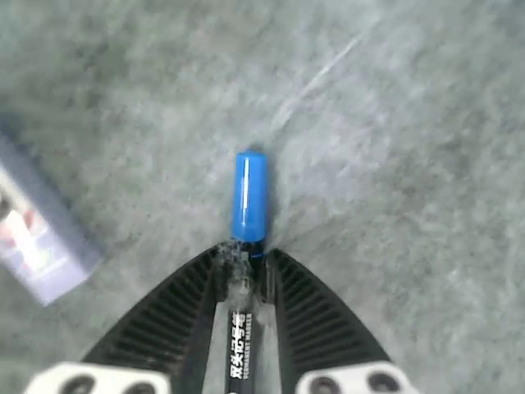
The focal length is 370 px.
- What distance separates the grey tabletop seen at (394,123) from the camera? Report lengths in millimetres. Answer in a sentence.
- The image puts the grey tabletop seen at (394,123) at a depth of 132 mm.
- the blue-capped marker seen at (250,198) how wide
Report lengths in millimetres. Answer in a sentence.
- Edge to edge, the blue-capped marker seen at (250,198) spans 12 mm.
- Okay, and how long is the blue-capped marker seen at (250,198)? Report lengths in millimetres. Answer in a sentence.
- At its longest, the blue-capped marker seen at (250,198) measures roughly 32 mm.
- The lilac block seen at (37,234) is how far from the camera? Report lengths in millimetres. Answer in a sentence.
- The distance from the camera to the lilac block seen at (37,234) comes out to 117 mm.
